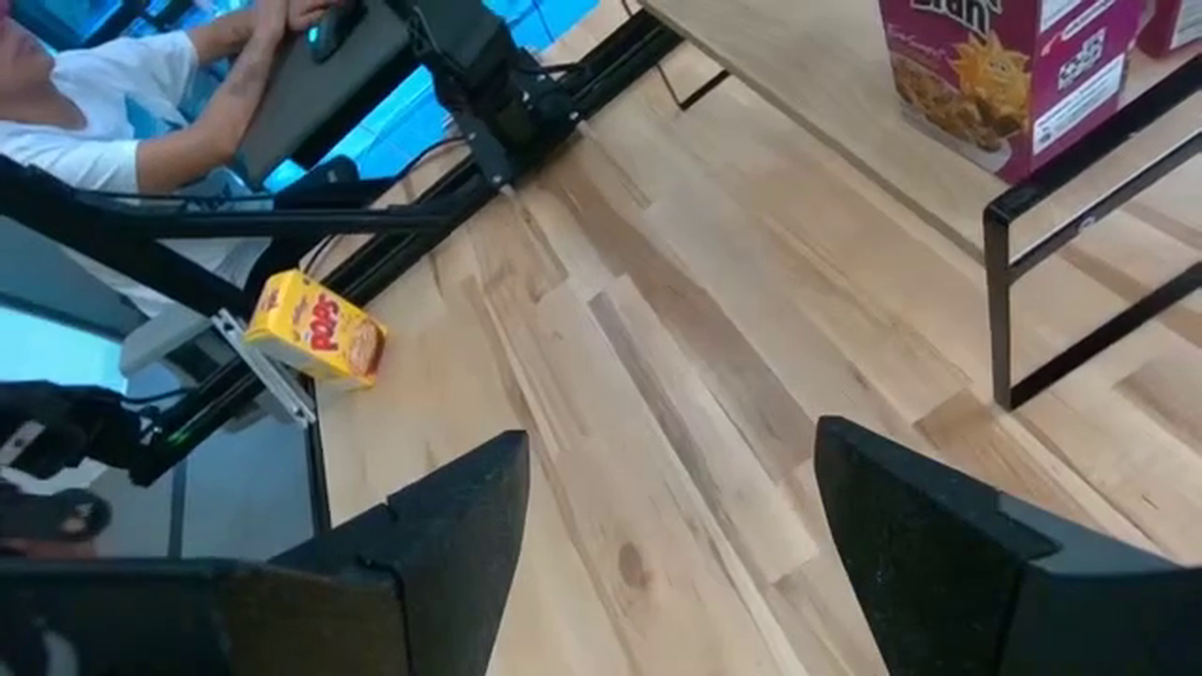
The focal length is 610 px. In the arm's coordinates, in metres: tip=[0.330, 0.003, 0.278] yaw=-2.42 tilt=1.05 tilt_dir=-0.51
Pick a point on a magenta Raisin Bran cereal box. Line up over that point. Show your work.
Magenta Raisin Bran cereal box: at (1007, 64)
Spot straight below the gripper: (907, 644)
Error right in the picture: about 0.097 m
Error up in the picture: about 0.141 m
Picture right, in the arm's axes = (cos(yaw), sin(yaw)) = (cos(-2.42), sin(-2.42)) = (-0.751, -0.661)
Picture up, in the arm's axes = (-sin(yaw), cos(yaw)) = (0.661, -0.751)
Move = error right * picture right + error up * picture up = 0.097 * (-0.751, -0.661) + 0.141 * (0.661, -0.751) = (0.020, -0.170) m
Goal = tip + move = (0.330, 0.003) + (0.020, -0.170) = (0.350, -0.167) m
Distance to move = sqrt(0.020^2 + (-0.170)^2) = 0.171 m
Lined up already (within 0.02 m)? 0.171 >= 0.02, so no
